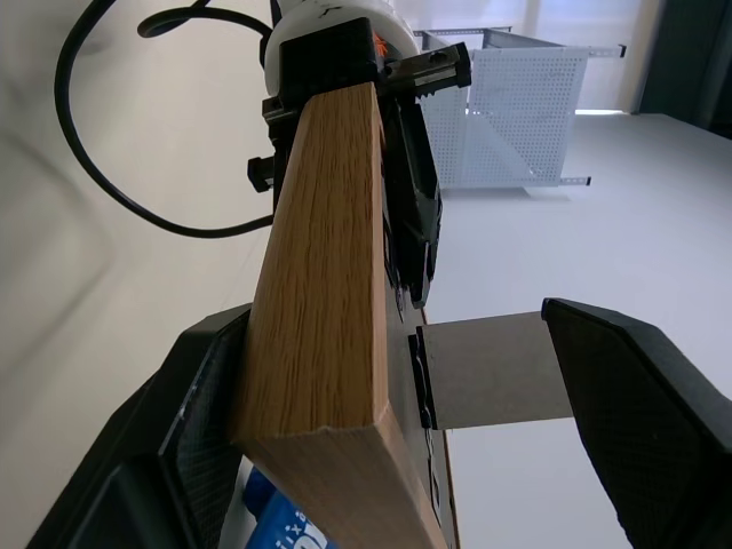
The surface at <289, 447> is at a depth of 0.07m.
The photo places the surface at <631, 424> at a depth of 0.07m.
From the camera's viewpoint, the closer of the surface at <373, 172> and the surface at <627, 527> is the surface at <627, 527>.
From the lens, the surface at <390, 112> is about 0.16m away.
